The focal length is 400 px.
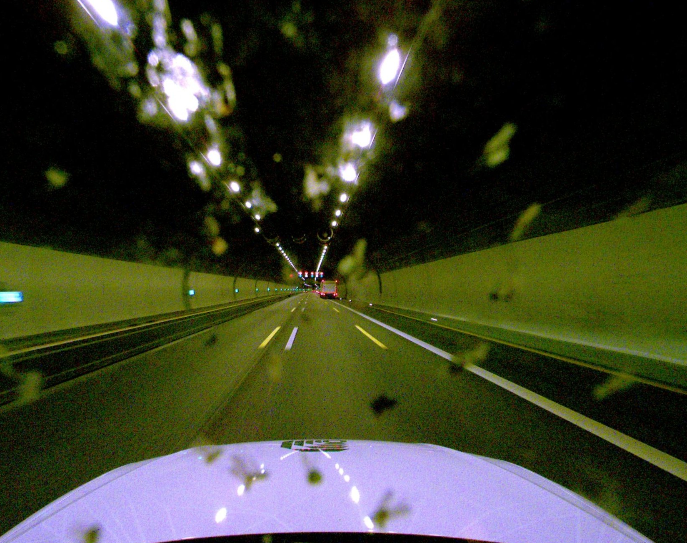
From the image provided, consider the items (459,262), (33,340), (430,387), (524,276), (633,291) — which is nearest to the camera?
(430,387)

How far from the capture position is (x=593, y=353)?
9208mm

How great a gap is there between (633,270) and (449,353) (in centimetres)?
437

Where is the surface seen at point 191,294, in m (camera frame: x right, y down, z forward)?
(-12.44, 1.85, 31.53)

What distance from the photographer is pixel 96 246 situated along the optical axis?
16.7 metres

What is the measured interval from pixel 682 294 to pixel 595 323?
2354 mm

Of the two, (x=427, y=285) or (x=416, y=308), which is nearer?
(x=427, y=285)

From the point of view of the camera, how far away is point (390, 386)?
629 cm

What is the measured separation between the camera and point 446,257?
20.8 metres

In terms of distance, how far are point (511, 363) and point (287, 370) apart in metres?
4.49

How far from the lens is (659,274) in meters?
8.88

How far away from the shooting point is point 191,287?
31667 millimetres

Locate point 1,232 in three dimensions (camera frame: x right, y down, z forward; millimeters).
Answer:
(-10362, -1168, 11306)

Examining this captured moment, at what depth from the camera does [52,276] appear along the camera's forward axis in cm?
1413

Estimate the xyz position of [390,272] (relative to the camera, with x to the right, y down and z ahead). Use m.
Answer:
(3.86, 0.14, 35.48)

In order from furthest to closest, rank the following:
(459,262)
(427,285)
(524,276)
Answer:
(427,285)
(459,262)
(524,276)

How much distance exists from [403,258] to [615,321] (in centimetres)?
1965

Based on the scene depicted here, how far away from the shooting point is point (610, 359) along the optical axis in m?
8.55

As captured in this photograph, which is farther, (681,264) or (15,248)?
(15,248)

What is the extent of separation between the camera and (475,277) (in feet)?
59.3

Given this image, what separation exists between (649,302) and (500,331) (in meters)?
4.95

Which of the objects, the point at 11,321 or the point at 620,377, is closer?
the point at 620,377

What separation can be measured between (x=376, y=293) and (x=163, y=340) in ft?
113
